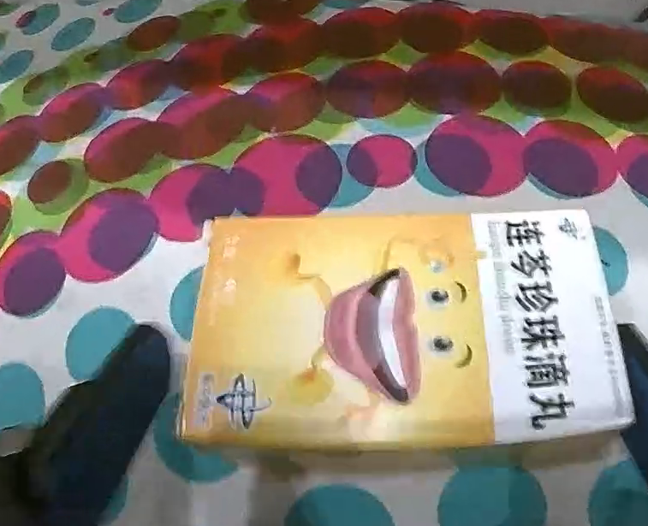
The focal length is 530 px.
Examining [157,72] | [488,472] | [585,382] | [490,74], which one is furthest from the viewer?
[157,72]

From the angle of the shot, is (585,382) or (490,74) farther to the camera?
(490,74)

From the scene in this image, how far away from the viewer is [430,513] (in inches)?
4.24

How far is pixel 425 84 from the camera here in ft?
0.571

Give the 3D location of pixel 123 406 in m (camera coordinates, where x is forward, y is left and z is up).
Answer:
(0.097, 0.040, -0.029)

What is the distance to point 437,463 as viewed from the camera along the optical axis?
0.113m

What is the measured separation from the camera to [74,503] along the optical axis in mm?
75

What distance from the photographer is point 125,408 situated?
0.098 meters

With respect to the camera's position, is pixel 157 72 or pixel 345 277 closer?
pixel 345 277

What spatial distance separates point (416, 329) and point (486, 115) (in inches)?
3.79

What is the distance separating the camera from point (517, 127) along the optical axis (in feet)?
0.524

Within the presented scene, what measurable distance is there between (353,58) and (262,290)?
115 millimetres

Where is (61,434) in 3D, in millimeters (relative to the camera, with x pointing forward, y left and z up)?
(78, 44, -30)

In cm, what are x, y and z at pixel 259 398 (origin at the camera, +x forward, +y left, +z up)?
(9.6, 1.2, -2.6)

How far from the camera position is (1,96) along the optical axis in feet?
0.667

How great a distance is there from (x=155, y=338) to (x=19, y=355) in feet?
0.193

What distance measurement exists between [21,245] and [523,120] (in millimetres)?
174

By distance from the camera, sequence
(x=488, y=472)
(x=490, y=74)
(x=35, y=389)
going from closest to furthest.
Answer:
(x=488, y=472), (x=35, y=389), (x=490, y=74)

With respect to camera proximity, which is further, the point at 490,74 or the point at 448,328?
the point at 490,74

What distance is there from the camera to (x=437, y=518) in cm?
10.7

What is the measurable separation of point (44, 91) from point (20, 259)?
88mm

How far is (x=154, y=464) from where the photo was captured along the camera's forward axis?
0.120 m

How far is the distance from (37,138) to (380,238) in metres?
0.153
